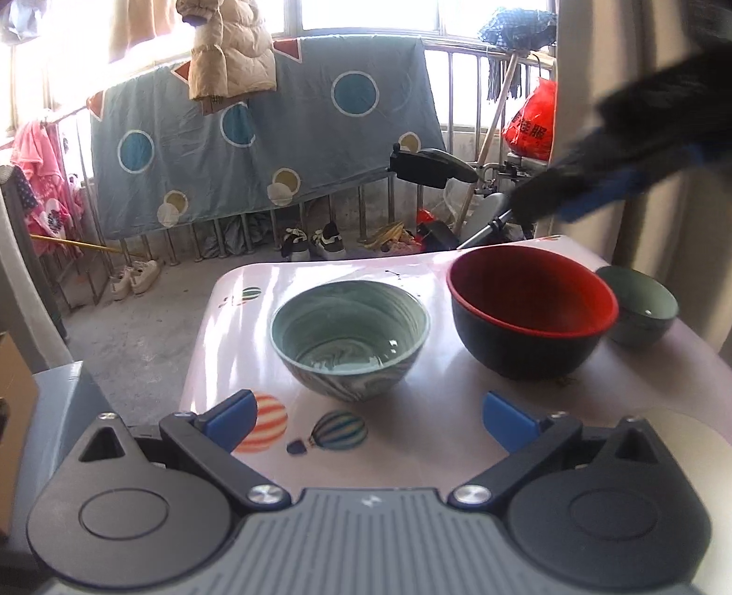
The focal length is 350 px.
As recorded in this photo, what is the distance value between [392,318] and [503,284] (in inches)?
4.75

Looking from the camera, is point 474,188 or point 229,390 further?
point 474,188

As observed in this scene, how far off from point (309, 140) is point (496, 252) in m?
1.342

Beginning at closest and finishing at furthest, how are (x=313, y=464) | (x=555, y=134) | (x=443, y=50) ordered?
(x=313, y=464) → (x=555, y=134) → (x=443, y=50)

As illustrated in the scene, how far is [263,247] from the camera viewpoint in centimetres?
172.0

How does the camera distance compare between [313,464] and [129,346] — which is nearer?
[313,464]

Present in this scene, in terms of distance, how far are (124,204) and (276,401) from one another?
1.723 m

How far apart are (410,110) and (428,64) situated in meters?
0.260

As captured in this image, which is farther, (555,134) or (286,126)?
(286,126)

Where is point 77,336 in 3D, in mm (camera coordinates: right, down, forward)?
(-1290, 158, 1163)

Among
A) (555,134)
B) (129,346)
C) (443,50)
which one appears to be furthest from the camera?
(443,50)

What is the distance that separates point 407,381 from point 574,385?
15.2cm

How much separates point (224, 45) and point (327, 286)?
1045 mm

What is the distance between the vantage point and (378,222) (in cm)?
172.1

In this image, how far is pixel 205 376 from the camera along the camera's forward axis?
29.6cm

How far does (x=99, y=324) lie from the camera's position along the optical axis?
1230mm

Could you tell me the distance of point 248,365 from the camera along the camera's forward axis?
308 millimetres

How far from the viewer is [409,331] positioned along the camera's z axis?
27.2 cm

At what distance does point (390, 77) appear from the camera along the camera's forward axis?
1.315 meters

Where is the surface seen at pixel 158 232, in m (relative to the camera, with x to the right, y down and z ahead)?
(-1.086, -0.349, 1.587)

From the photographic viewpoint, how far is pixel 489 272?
0.316 m

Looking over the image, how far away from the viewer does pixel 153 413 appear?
837 millimetres

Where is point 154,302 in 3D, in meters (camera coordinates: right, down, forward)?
(-0.939, 0.014, 1.357)
